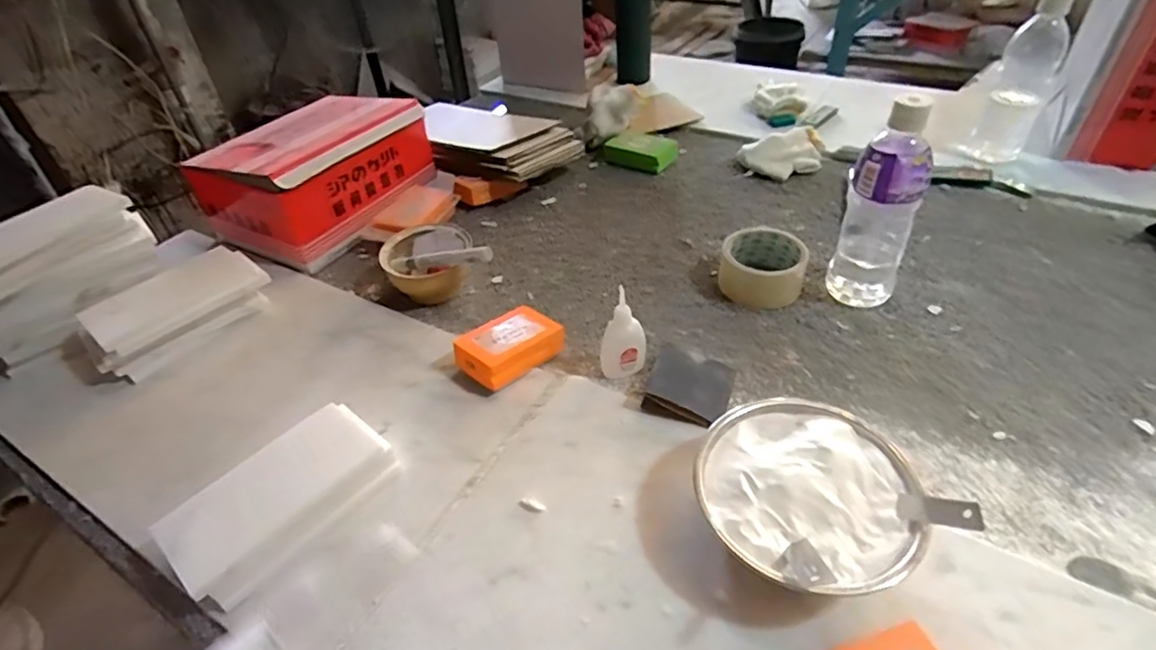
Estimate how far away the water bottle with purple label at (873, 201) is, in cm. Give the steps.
Edges: (917, 94), (846, 305)
Real size ≈ 21.7 cm
Size in pixels = √((917 − 846)² + (305 − 94)²) = 223 px
Focal length ≈ 590 px
Depth = focal length × real size ÷ size in pixels = 590 × 21.7 ÷ 223 = 57.4 cm
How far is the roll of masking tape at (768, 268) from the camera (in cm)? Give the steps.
Edges: (718, 266), (807, 266)
Real size ≈ 9.7 cm
Size in pixels = 807 − 718 = 89 px
Depth = focal length × real size ÷ size in pixels = 590 × 9.7 ÷ 89 = 64.3 cm
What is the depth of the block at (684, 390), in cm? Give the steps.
Edges: (650, 371), (729, 400)
Real size ≈ 7.6 cm
Size in pixels = √((729 − 650)² + (400 − 371)²) = 84 px
Depth = focal length × real size ÷ size in pixels = 590 × 7.6 ÷ 84 = 53.4 cm
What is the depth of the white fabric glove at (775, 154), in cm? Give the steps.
Edges: (742, 167), (822, 144)
Real size ≈ 11.9 cm
Size in pixels = √((822 − 742)² + (167 − 144)²) = 83 px
Depth = focal length × real size ÷ size in pixels = 590 × 11.9 ÷ 83 = 84.6 cm
